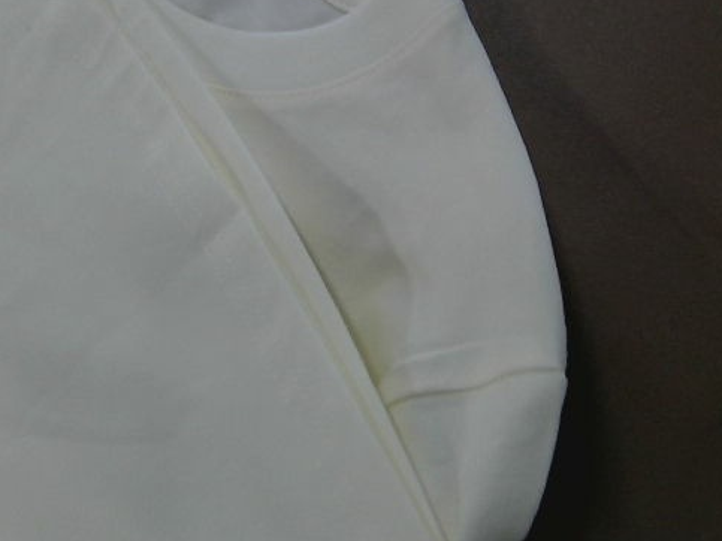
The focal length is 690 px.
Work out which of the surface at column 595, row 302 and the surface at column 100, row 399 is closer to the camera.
The surface at column 595, row 302

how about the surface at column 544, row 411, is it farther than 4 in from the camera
Yes

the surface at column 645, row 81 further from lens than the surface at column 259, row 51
No

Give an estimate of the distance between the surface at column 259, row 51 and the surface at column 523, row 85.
3.6 in

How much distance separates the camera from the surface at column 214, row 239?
9.2 in

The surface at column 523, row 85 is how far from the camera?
8.2 in

